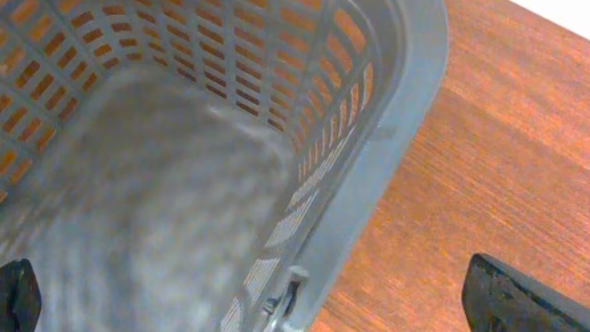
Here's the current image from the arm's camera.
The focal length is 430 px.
Straight-line range from the fingertips to the grey basket at x=100, y=39: 37.7cm.
